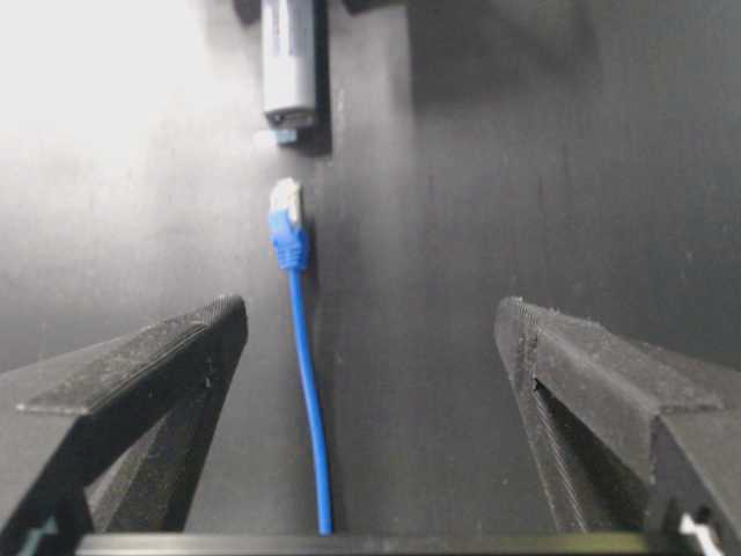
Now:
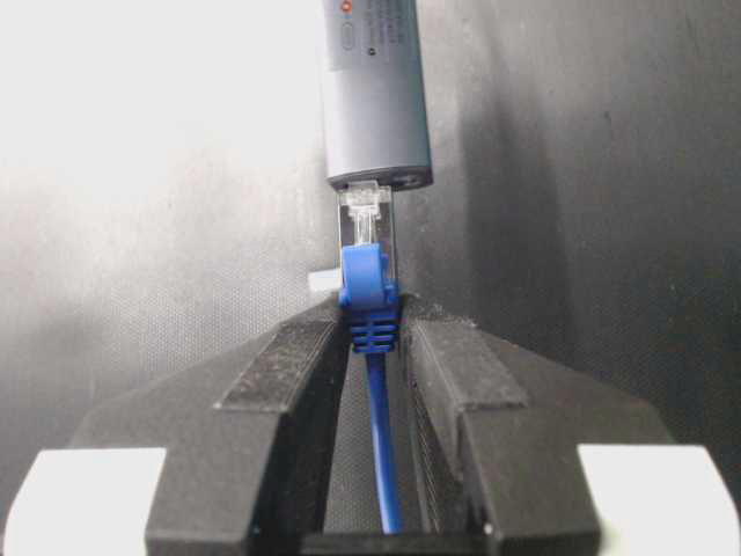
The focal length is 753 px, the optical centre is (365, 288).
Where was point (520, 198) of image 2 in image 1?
[418, 76]
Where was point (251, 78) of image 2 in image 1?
out of view
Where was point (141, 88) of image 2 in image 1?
out of view
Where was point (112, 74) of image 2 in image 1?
out of view
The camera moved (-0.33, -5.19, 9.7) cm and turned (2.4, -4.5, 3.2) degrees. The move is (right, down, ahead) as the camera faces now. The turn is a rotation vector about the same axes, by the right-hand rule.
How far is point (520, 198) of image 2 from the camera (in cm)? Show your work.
In image 1: (418, 76)
Lens distortion: small
Without the rotation = (418, 76) rotated by (-2.4, 4.5, -3.2) degrees = (466, 104)
Shift in y = 104 − 198 = -94 px
Pixels from centre = 104 − 288 = -184 px
Depth = (focal length × move down − pixels from centre × move ahead) / shift = (753 × (-5.19) − (-184) × 9.7) / (-94) = (-3908.07 − (-1784.8)) / (-94) = -2123.27 / (-94) = 22.6 cm
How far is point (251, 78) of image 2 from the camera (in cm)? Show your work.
In image 1: out of view, so can't triangulate
Estimated depth ≈ 25.3 cm
